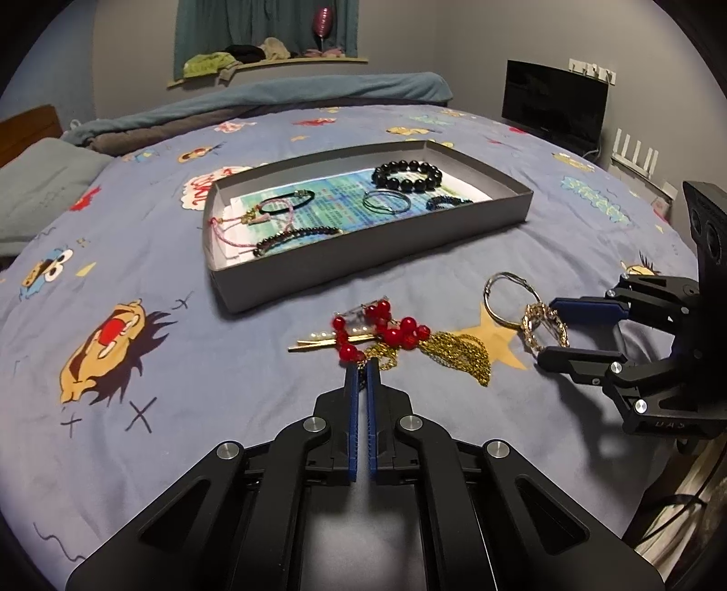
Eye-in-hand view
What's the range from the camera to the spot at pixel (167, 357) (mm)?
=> 126 mm.
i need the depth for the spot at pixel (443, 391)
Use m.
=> 0.128 m.
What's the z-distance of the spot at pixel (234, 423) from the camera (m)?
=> 0.107 m.
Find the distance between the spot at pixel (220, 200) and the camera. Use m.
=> 0.268 m.
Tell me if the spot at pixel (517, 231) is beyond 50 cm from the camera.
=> No.
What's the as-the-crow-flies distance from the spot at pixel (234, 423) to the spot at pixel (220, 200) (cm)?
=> 25.2 cm.
